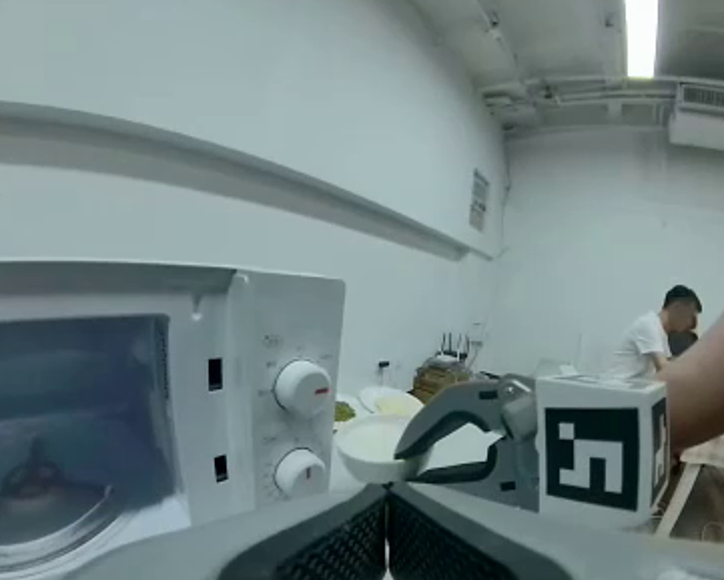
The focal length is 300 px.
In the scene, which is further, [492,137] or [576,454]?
[492,137]

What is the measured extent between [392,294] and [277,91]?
1487mm

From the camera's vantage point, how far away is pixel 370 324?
82.86 inches

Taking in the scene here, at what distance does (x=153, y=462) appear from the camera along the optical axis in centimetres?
23.6

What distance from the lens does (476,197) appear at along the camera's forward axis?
2.85m

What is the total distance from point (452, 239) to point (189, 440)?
106.70 inches

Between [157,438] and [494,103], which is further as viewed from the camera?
[494,103]

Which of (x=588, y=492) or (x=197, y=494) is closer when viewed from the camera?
(x=588, y=492)

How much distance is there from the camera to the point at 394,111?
1848mm

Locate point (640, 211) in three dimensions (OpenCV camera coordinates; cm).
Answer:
(284.3, -93.0, 242.8)

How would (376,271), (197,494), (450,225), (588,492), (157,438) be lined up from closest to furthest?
(588,492), (197,494), (157,438), (376,271), (450,225)

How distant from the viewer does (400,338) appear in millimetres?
2395

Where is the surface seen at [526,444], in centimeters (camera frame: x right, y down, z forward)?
(10.2, 9.4, 15.6)

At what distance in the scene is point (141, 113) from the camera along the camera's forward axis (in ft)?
2.89

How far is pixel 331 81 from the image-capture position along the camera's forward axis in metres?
1.47

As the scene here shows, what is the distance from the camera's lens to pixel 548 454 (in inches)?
5.18

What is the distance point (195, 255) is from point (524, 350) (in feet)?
10.97

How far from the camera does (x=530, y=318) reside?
3157mm

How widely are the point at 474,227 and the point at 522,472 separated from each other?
3.01 metres

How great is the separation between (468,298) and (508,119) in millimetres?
2132

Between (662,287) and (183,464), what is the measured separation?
3.76 metres

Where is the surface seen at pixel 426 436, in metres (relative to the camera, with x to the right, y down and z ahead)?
(0.052, 0.119, 0.225)

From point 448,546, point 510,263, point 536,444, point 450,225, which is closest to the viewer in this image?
point 448,546
